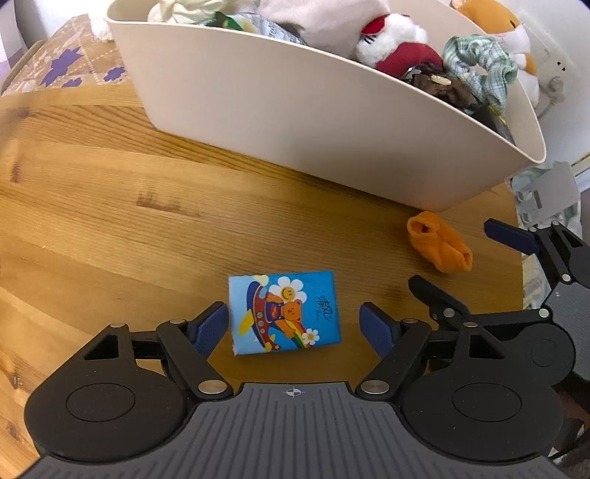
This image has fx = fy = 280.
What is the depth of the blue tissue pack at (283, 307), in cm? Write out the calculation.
Actual size: about 4.2 cm
Endpoints: (280, 274), (287, 349)
Size in pixels = sqrt((287 - 280)^2 + (349 - 274)^2) = 75 px
Distance from the camera = focal length * actual size / size in pixels = 280 * 4.2 / 75 = 15.7 cm
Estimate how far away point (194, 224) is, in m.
0.173
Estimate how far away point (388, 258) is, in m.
0.203
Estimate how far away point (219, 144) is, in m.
0.181
